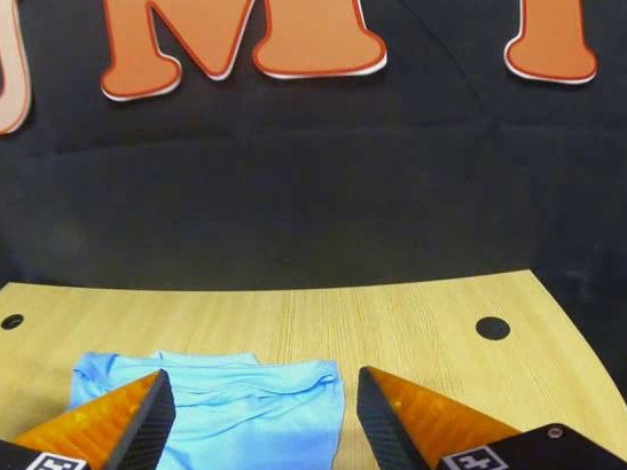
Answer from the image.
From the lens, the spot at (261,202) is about 49.1 centimetres away.
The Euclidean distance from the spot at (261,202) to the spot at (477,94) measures 32.7 centimetres.
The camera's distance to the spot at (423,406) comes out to 11.0 centimetres.
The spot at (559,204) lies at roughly 49.2 centimetres from the camera.
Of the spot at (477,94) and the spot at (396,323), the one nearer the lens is the spot at (477,94).
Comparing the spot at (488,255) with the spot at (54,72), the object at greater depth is the spot at (488,255).
